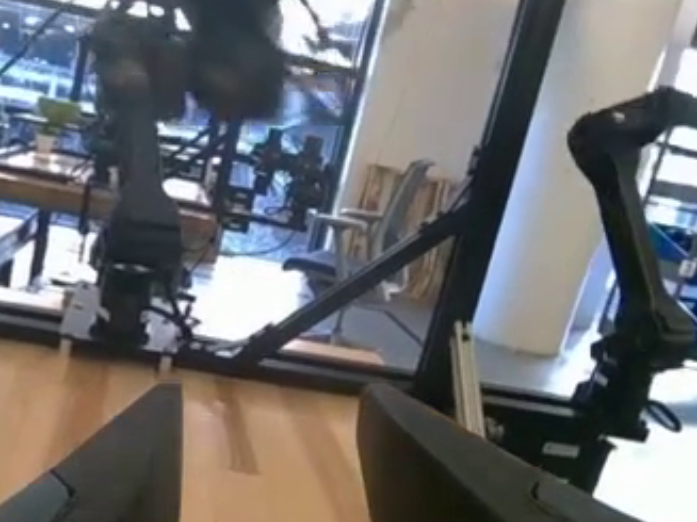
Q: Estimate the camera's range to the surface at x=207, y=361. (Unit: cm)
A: 73.8
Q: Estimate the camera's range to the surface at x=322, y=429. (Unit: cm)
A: 66.9
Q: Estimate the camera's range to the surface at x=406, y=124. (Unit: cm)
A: 406.5
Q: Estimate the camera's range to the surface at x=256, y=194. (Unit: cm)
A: 243.0
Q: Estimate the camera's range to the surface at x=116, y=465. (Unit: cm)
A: 7.1
